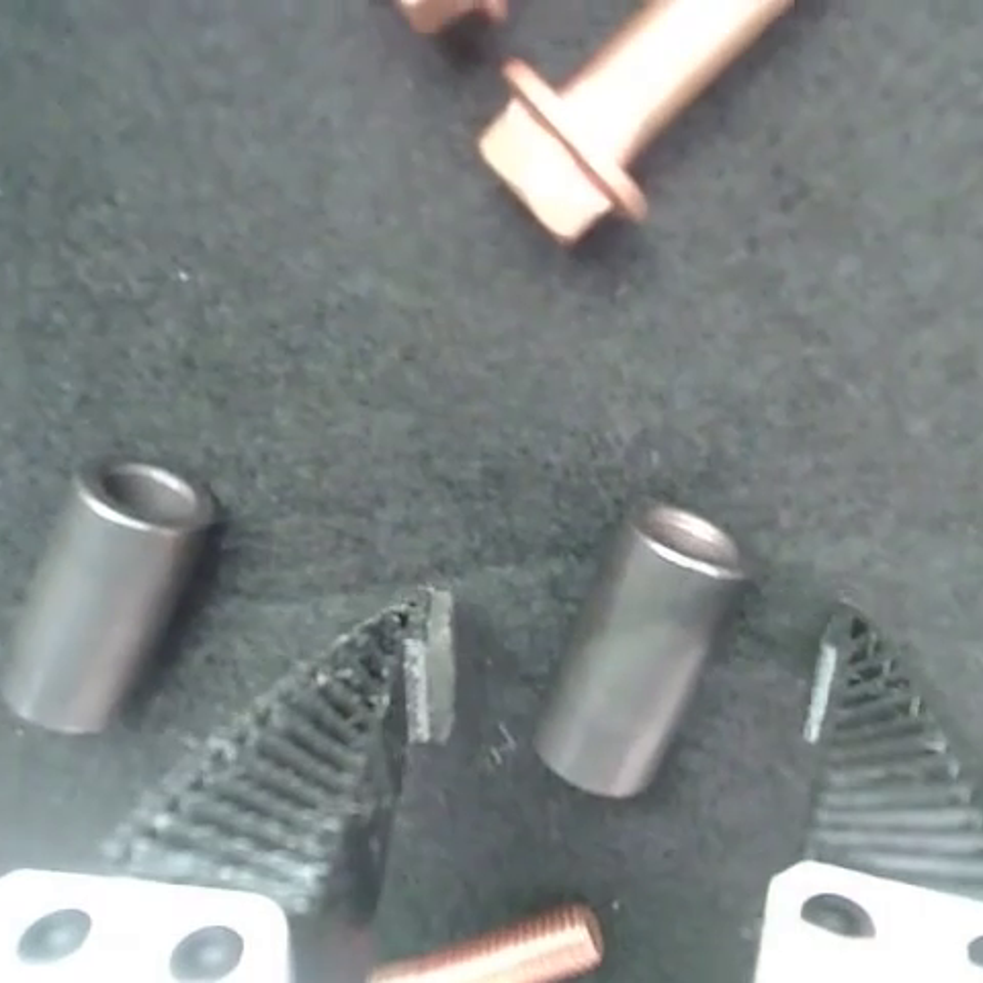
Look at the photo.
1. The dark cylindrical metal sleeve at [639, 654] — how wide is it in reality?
Looks like 0.7 inches.
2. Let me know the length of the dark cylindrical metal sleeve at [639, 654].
It comes to about 1.6 inches.
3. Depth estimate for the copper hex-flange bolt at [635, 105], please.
Close to 4.0 inches.
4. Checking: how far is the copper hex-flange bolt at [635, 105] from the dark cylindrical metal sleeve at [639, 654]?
2.6 inches
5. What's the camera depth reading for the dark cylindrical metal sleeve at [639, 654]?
4.6 inches or so.
